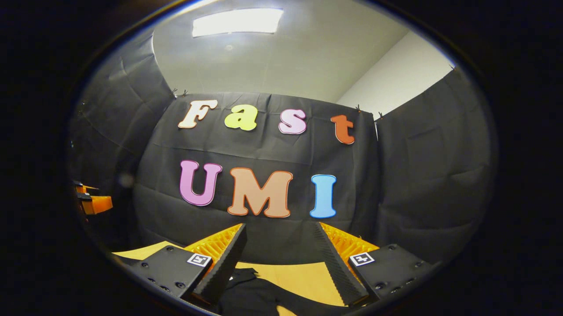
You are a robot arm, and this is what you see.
The spot at (321,89) and the spot at (275,130): which one is nearer to the camera? Answer in a sentence.
The closer one is the spot at (275,130).
How far from the camera would you say the spot at (315,89) is in m? Tell me briefly.
Depth: 2.11 m.
Looking at this photo, what's the depth of the spot at (362,77) in m? Tell me briefly.
1.56 m or so.
Give me the range from the camera to the spot at (312,96). In m, please. Tell me briefly.
Depth: 2.29 m.
How far away does the spot at (359,203) sit from the point where this was shot in m? Tell me briefly.
0.81 m from the camera.
depth from camera for the spot at (345,127)
In m, please. Tell me briefly.
Close to 0.99 m.
